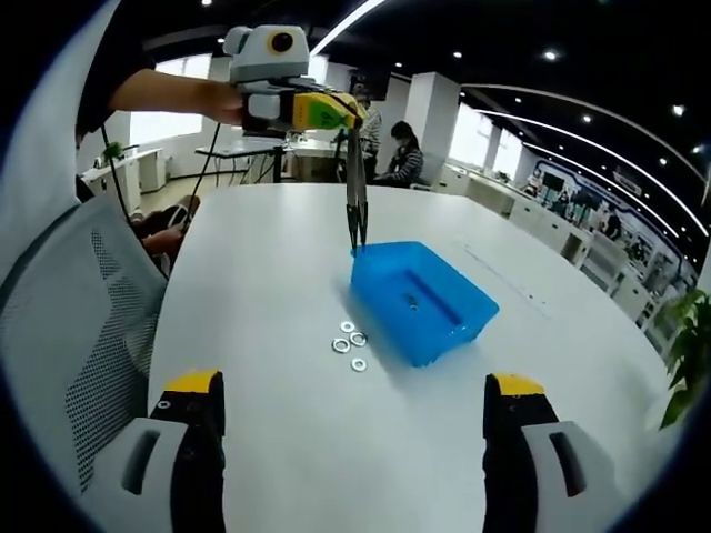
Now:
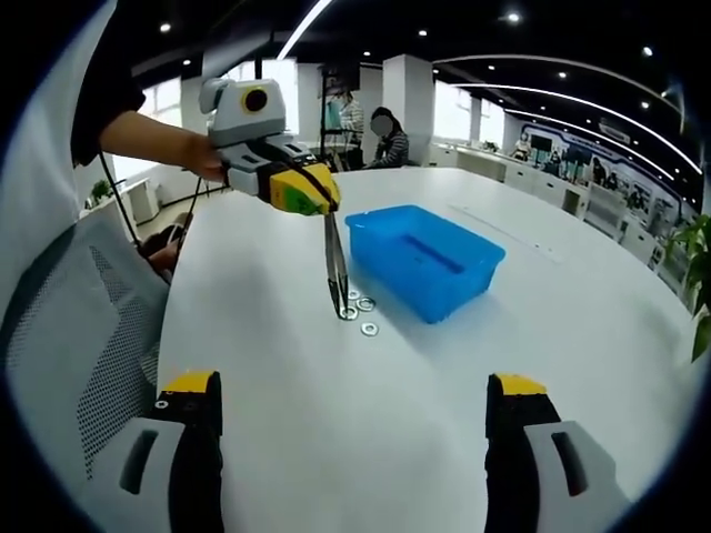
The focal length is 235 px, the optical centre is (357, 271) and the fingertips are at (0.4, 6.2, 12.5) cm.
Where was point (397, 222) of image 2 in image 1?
[399, 257]
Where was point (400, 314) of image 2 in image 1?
[389, 354]
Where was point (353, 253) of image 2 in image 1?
[353, 286]
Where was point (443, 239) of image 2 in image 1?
[442, 282]
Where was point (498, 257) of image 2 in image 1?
[492, 311]
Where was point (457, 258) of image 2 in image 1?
[452, 303]
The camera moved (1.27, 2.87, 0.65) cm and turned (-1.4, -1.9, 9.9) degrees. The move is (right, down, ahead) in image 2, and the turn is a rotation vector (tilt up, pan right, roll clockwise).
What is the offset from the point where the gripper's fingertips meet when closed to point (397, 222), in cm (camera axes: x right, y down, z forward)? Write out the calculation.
Match in image 1: (399, 257)
Lens distortion: small
Without the rotation = (399, 257) rotated by (1.4, 1.9, -9.9) degrees = (404, 243)
Parallax in y = 243 - 222 = 21 px
Pixels from centre = 243 - 271 = -28 px
Depth = (focal length · move down - pixels from centre · move ahead) / parallax = (235 · 2.87 - (-28) · 0.65) / 21 = (674.45 - (-18.2)) / 21 = 692.65 / 21 = 33.0 cm
Right of the camera = (x - centre x) · depth / focal length = (397 - 357) · 33.0 / 235 = 5.6 cm
Down from the camera = (y - centre y) · depth / focal length = (222 - 271) · 33.0 / 235 = -6.9 cm
Offset = (right, down, depth) - fingertips = (5.6, -6.9, 33.0) - (0.4, 6.2, 12.5) = (5.2, -13.1, 20.5) cm
Between the fingers? no
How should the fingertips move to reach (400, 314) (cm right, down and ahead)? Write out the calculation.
Match in image 1: (389, 354)
Lens distortion: too large to triangulate
Estimated depth ≈ 22.4 cm
Right of the camera = (x - centre x) · depth / focal length = (400 - 357) · 22.4 / 235 = 4.1 cm
Down from the camera = (y - centre y) · depth / focal length = (314 - 271) · 22.4 / 235 = 4.1 cm
Offset = (right, down, depth) - fingertips = (4.1, 4.1, 22.4) - (0.4, 6.2, 12.5) = (3.7, -2.1, 9.9) cm
Between the fingers? no
